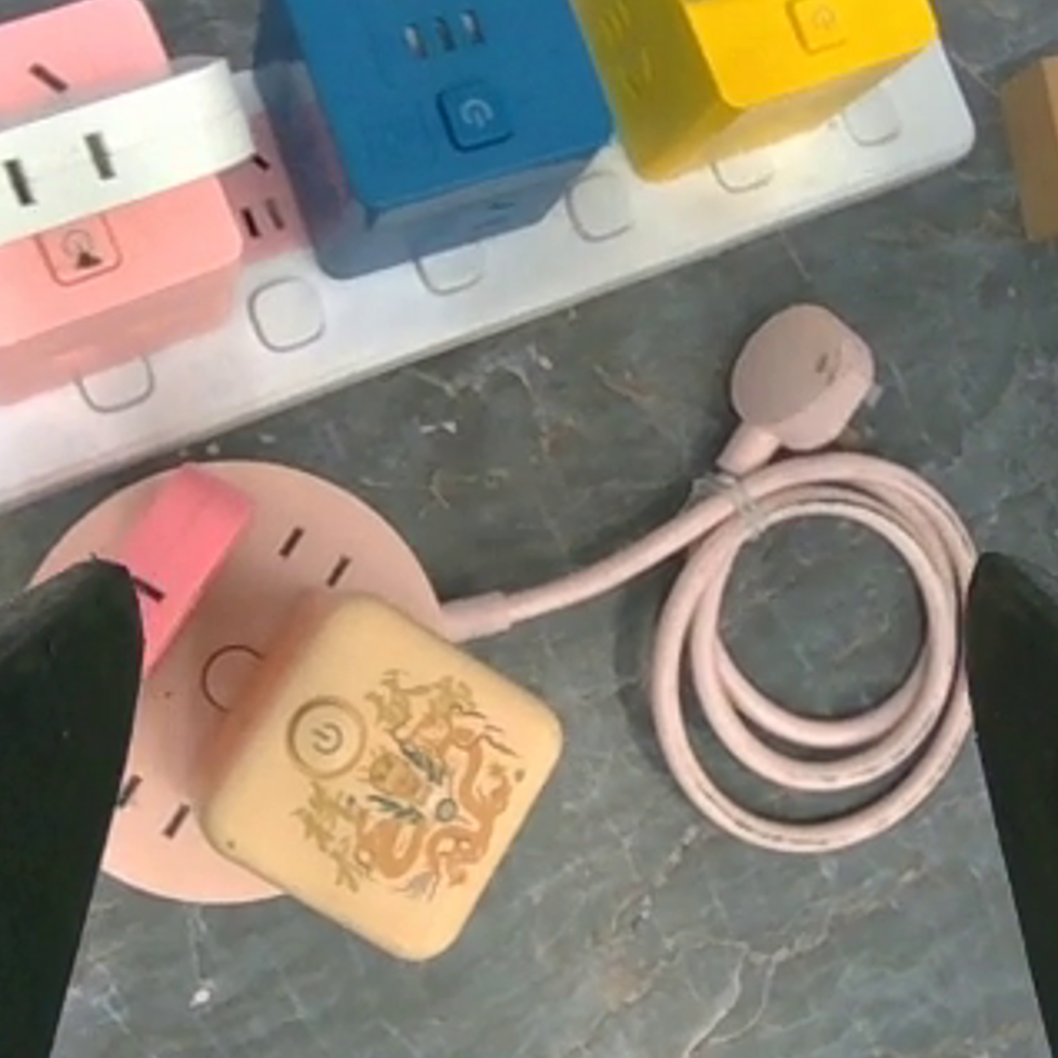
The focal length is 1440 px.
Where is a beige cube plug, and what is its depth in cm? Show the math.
Pixel: (390, 773)
Edges: (250, 696), (507, 850)
Size in pixels = √((507 - 250)² + (850 - 696)²) = 300 px
Real size ≈ 5.9 cm
Distance = focal length × real size / size in pixels = 1440 × 5.9 / 300 = 28.3 cm
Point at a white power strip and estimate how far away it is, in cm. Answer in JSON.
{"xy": [134, 430], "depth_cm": 32.9}
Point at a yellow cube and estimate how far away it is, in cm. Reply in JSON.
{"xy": [746, 14], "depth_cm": 31.7}
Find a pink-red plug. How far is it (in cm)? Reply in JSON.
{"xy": [184, 550], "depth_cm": 27.4}
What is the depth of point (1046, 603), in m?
0.127
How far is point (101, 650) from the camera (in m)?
0.137
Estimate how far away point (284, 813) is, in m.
0.271
